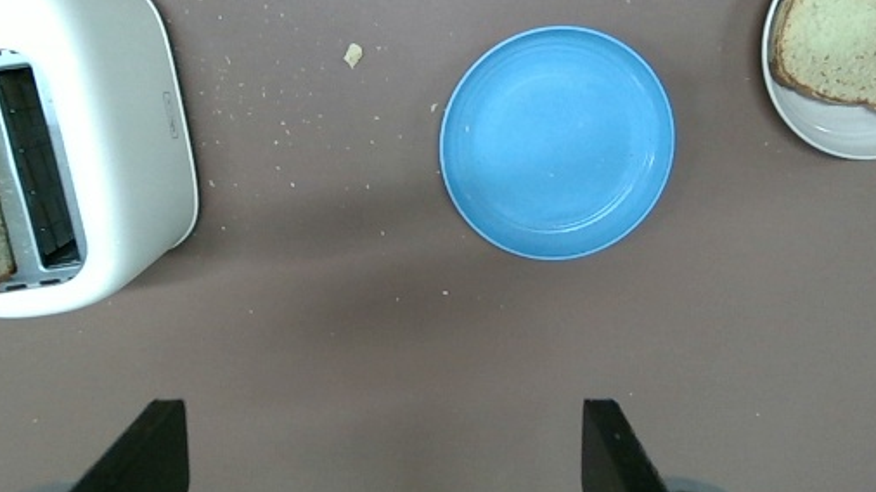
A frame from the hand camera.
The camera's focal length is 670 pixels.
end effector tip to the toaster at (61,58) distance: 342 millimetres.
required lateral move for the blue plate at (556,135): Right.
end effector approach distance the blue plate at (556,135): 419 millimetres.
